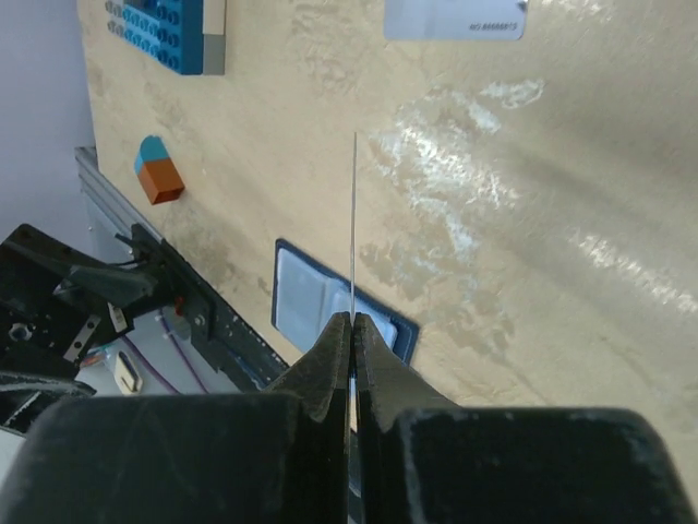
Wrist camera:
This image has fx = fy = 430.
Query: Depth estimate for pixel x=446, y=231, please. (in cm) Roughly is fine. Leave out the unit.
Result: 27
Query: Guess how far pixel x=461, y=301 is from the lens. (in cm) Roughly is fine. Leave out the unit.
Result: 28
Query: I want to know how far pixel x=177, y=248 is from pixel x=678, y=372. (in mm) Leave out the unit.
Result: 527
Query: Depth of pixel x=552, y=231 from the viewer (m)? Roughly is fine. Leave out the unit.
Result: 0.23
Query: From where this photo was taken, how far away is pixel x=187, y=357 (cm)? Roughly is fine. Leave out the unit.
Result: 64
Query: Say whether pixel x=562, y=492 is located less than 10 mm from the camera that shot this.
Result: no
